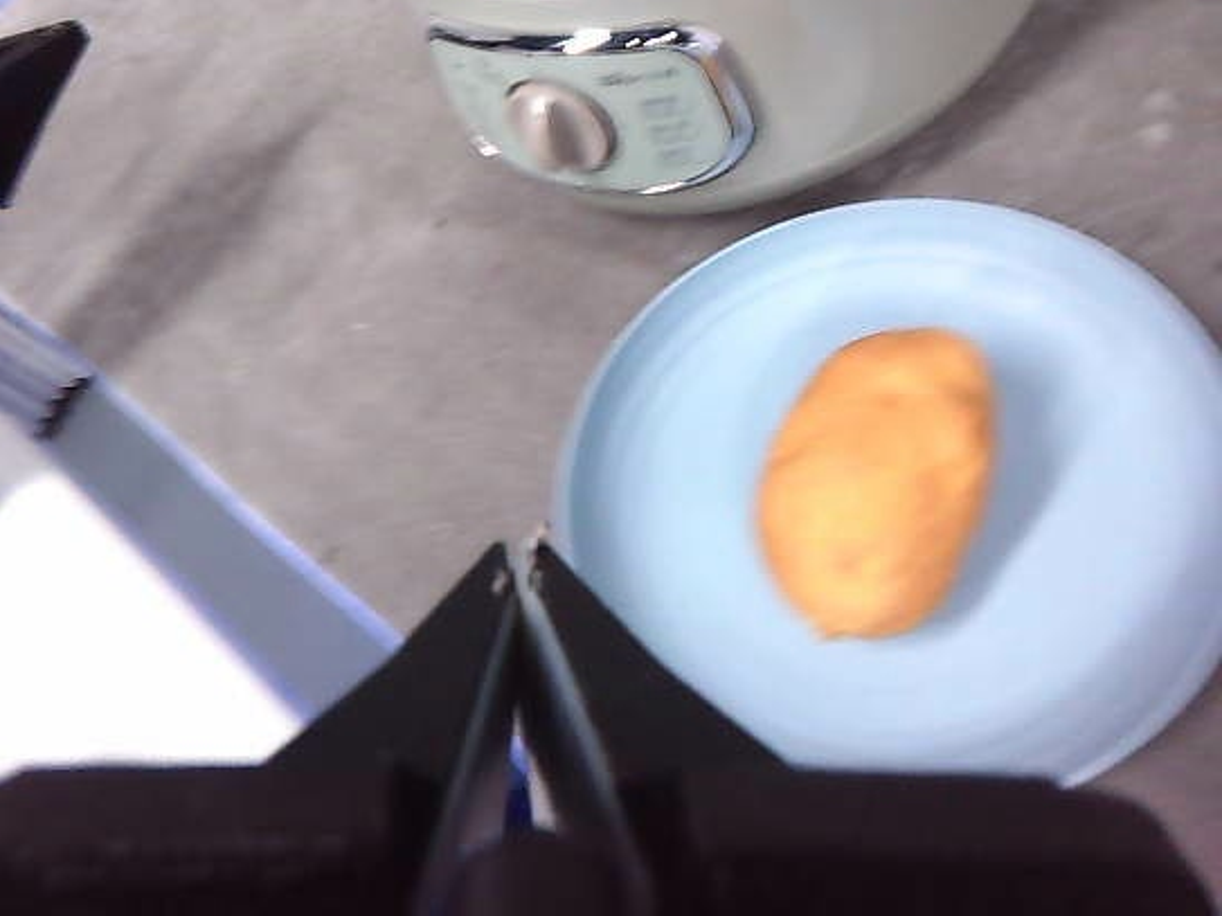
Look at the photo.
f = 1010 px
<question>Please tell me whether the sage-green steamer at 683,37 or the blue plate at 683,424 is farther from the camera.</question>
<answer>blue plate</answer>
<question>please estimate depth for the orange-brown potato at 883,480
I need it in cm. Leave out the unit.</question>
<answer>27.5</answer>
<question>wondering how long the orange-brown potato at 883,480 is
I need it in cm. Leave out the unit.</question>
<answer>8.8</answer>
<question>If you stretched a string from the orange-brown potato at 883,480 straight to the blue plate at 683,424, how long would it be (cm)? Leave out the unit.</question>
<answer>9.8</answer>
